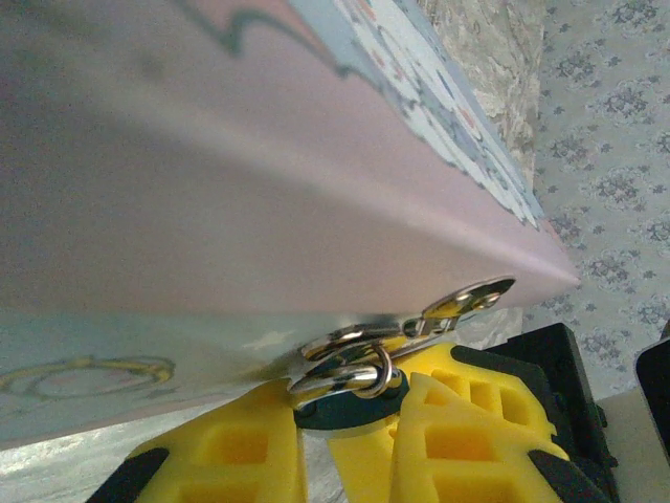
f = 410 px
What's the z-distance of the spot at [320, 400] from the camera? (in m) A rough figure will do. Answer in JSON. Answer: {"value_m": 0.08}
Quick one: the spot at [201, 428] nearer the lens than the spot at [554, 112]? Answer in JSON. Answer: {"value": true}
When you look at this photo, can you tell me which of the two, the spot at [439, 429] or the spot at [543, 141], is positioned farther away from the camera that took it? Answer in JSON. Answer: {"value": "spot at [543, 141]"}
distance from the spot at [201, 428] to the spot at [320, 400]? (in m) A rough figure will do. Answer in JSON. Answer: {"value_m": 0.02}
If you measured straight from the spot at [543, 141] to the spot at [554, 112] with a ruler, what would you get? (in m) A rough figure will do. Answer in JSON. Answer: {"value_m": 0.04}
